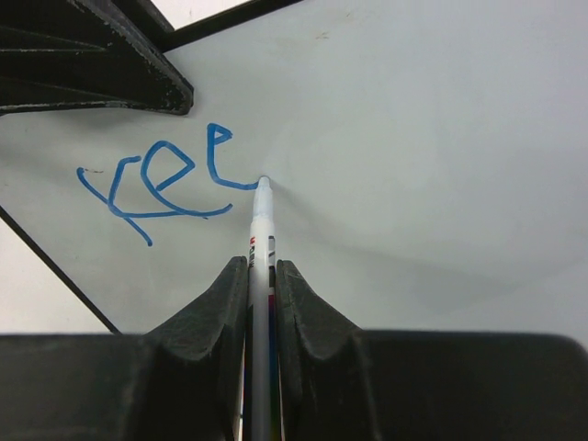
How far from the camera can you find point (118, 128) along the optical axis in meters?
0.169

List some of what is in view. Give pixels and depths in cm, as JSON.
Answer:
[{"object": "blue lettering", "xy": [159, 188], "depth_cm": 18.9}, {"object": "whiteboard", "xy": [470, 129], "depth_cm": 16.2}, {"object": "marker", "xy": [261, 216], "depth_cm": 16.4}]

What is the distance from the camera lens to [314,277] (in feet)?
0.721

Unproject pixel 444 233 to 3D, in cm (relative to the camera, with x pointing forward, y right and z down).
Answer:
(19.5, 7.1, 0.6)

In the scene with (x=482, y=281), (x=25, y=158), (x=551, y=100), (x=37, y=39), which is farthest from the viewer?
(x=482, y=281)

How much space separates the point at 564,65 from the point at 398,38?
0.201 feet

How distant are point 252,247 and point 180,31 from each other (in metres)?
0.084

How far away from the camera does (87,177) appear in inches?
7.43

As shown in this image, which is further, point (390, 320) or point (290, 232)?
point (390, 320)

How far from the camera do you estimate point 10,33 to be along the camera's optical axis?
12.0 cm

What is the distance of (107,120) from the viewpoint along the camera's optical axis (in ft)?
0.545

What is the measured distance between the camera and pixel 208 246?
21.3 centimetres

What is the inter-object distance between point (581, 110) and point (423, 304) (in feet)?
0.395

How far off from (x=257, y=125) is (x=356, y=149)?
4.3cm

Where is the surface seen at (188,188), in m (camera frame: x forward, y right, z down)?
(0.188, -0.050, -0.015)

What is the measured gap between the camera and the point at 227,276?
121mm

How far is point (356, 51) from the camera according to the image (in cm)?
14.3

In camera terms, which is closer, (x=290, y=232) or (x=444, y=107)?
(x=444, y=107)
